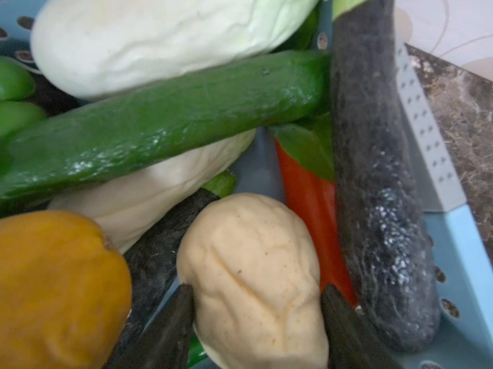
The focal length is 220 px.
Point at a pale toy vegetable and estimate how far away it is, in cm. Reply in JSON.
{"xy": [248, 264], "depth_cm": 7.8}
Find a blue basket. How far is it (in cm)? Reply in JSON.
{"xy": [461, 346], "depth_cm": 8.9}
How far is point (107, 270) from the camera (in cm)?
7.9
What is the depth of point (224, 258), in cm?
8.0
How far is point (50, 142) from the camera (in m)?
0.081
